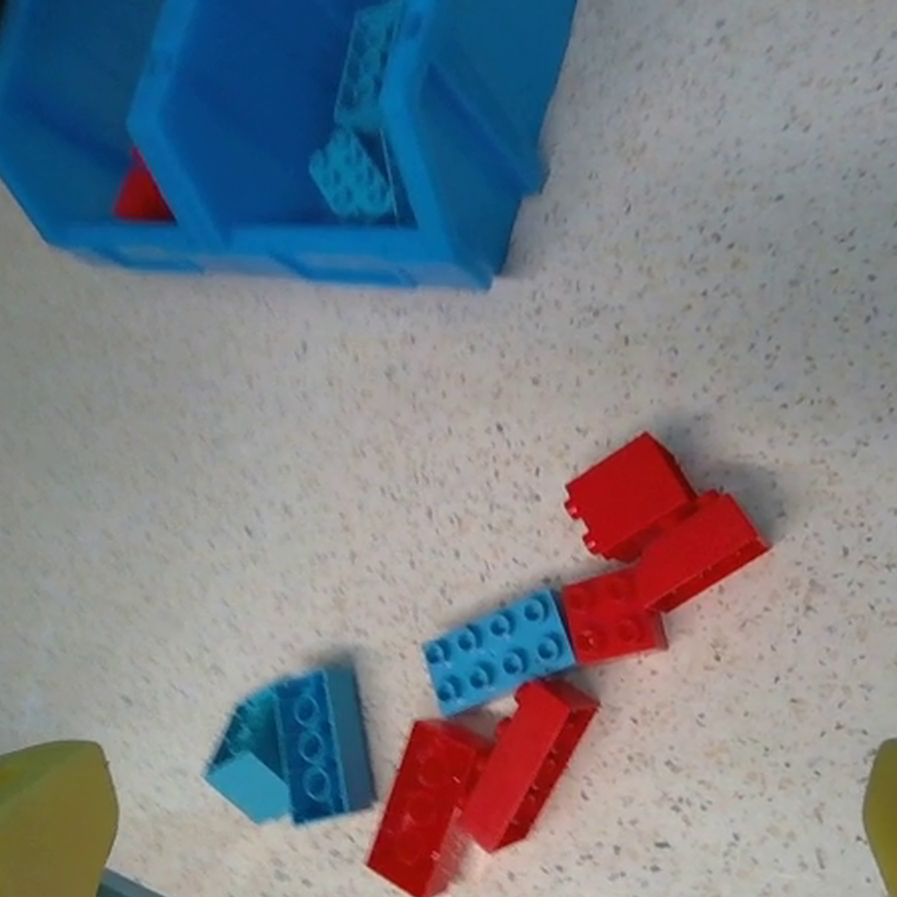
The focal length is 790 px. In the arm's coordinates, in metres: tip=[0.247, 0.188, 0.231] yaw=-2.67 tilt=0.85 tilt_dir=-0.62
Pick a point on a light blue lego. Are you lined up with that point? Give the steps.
Light blue lego: at (247, 771)
Where the gripper would land if lowered straight down: (773, 730)
Error right in the picture ≈ -0.219 m
Error up in the picture ≈ -0.018 m
Picture right, in the arm's axes = (cos(yaw), sin(yaw)) = (cos(-2.67), sin(-2.67)) = (-0.891, -0.454)
Picture up, in the arm's axes = (-sin(yaw), cos(yaw)) = (0.454, -0.891)
Move = error right * picture right + error up * picture up = -0.219 * (-0.891, -0.454) + (-0.018) * (0.454, -0.891) = (0.187, 0.115) m
Goal = tip + move = (0.247, 0.188) + (0.187, 0.115) = (0.434, 0.303) m
Length of the move = sqrt(0.187^2 + 0.115^2) = 0.220 m
Lined up (within 0.02 m)? 0.220 >= 0.02, so no
